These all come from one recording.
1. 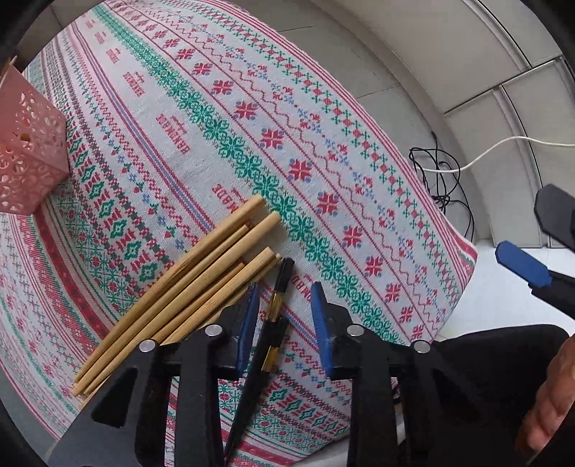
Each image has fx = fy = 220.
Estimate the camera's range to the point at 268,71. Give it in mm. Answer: 135 millimeters
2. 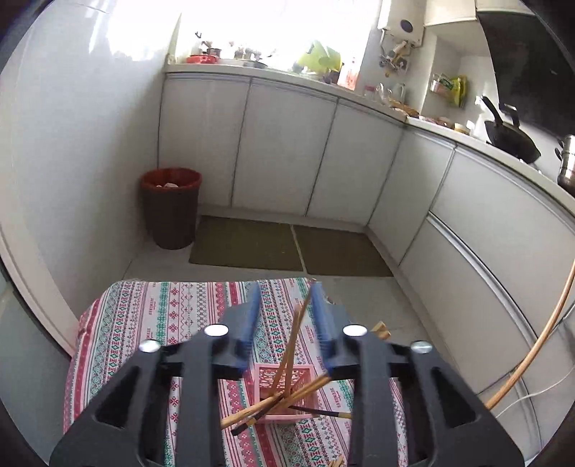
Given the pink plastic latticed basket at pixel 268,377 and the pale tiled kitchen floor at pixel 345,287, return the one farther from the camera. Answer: The pale tiled kitchen floor
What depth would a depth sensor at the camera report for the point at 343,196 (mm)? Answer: 1147 millimeters
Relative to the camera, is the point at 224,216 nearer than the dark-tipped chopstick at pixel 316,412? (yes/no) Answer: No
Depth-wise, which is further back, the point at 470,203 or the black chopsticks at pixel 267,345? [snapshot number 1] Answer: The point at 470,203
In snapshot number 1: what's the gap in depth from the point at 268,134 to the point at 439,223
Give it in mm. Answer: 32 millimeters
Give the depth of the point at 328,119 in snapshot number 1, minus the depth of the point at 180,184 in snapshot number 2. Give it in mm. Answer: -739 millimeters
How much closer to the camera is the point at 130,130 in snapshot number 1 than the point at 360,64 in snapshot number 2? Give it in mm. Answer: 1035 millimeters
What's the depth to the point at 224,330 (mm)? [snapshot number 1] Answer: 76 millimeters
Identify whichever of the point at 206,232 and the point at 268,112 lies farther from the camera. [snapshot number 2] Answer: The point at 206,232
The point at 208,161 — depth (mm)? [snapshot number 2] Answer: 934 millimeters
